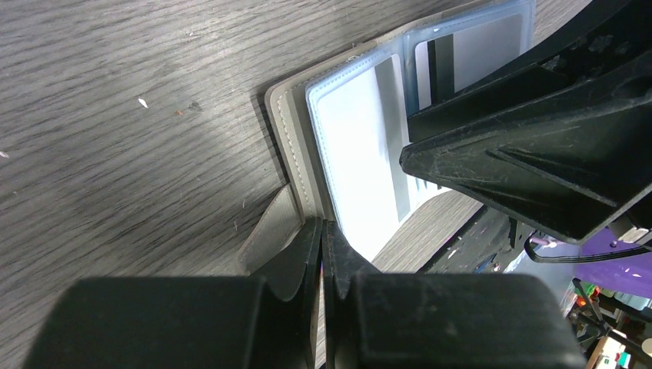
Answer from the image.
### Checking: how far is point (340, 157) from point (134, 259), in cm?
Approx. 8.3 cm

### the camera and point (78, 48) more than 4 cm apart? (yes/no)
Yes

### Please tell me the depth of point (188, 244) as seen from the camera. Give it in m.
Approx. 0.119 m

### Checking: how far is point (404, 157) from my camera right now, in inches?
Approx. 5.7 in

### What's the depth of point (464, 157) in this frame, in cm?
Approx. 13.6 cm

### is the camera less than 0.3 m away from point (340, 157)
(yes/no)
Yes

